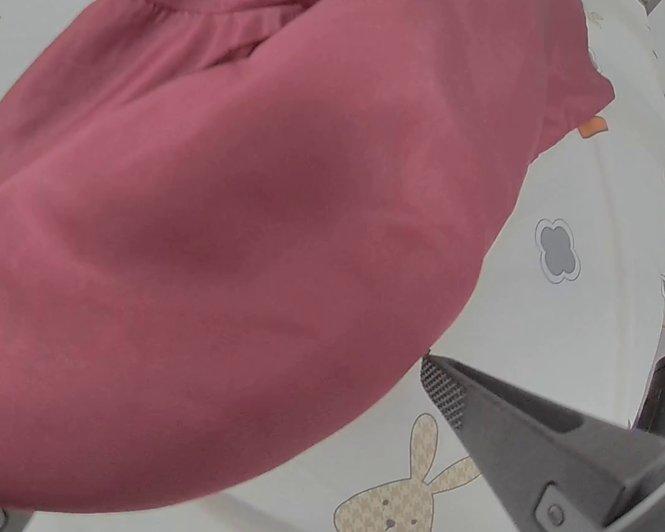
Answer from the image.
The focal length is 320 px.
- camera to the spot at column 142, row 29 distance pls
In cm, please. A rough figure will do. Use a full sentence.
- From where the picture was taken, the spot at column 142, row 29 is about 13 cm away.
- camera to the spot at column 43, row 116 distance pls
In cm, please. A rough figure will do. Use a full sentence.
- From where the picture was taken, the spot at column 43, row 116 is about 11 cm away.
- camera to the spot at column 37, row 47 distance pls
In cm, please. A rough figure will do. Use a full sentence.
- From where the picture was taken, the spot at column 37, row 47 is about 15 cm away.
- camera to the spot at column 117, row 55 distance pls
In cm, please. A rough figure will do. Use a full sentence.
- From where the picture was taken, the spot at column 117, row 55 is about 13 cm away.
- camera to the spot at column 3, row 126 distance pls
In cm, please. A rough figure will do. Use a full sentence.
- From where the picture was taken, the spot at column 3, row 126 is about 10 cm away.
